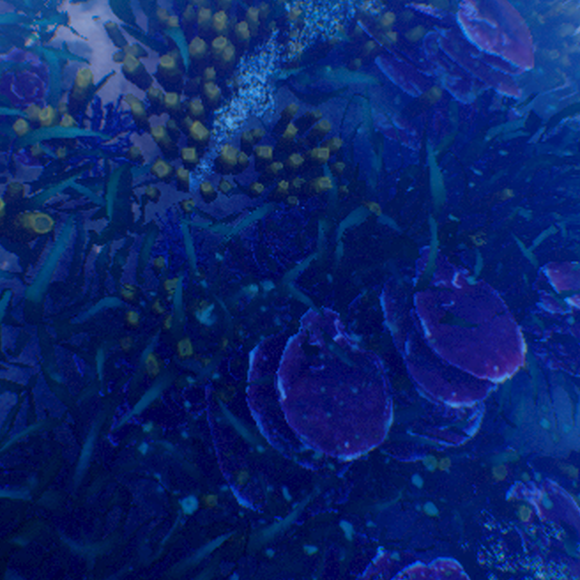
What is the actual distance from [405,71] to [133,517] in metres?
4.70

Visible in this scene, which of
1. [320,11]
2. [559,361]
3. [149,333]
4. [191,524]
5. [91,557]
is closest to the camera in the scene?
[91,557]

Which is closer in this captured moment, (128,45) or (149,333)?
(149,333)

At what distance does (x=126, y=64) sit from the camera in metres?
4.58

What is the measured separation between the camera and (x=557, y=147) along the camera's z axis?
5.42 metres

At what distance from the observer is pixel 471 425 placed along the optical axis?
17.4ft

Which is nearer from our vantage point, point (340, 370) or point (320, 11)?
point (340, 370)

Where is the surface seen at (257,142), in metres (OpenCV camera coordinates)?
(-0.29, -1.29, 4.77)

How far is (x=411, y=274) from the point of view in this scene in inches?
201

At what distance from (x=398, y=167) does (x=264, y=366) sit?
94.5 inches

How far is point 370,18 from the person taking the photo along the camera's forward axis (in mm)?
5341

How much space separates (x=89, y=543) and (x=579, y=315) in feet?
14.8

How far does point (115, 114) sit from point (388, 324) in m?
2.91

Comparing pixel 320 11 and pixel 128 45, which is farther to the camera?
pixel 320 11

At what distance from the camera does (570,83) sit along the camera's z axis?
810 centimetres

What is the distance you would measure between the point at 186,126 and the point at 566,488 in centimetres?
495

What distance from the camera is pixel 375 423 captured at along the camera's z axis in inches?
168

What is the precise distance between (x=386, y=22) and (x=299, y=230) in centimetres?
217

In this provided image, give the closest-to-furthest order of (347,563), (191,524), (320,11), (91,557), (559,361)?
1. (91,557)
2. (191,524)
3. (347,563)
4. (320,11)
5. (559,361)

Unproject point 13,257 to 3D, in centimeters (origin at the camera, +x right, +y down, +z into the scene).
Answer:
(-222, -28, 443)

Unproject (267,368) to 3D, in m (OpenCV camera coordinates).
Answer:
(-0.18, 0.58, 4.42)

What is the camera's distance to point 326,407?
4184 mm

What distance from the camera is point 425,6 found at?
5.30 metres
